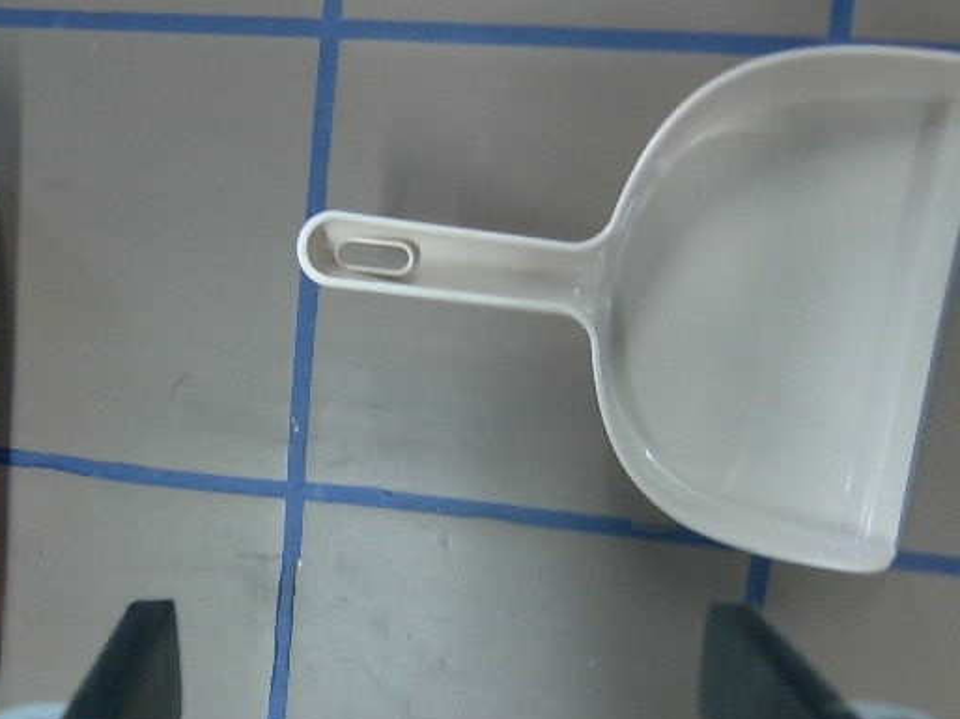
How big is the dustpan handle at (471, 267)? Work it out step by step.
Actual span ≈ 15.1 cm
Edge pixels: (298, 248), (599, 281)
Apparent span = √((599 - 298)² + (281 - 248)²) = 303 px
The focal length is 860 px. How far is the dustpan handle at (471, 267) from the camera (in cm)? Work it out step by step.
Distance from the camera = focal length × actual span / apparent span = 860 × 15.1 / 303 = 42.9 cm
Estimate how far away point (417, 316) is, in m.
0.43
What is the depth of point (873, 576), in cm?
41.4
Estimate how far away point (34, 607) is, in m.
0.46
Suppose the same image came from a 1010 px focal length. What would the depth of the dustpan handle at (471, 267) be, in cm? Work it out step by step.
Distance from the camera = focal length × actual span / apparent span = 1010 × 15.1 / 303 = 50.3 cm
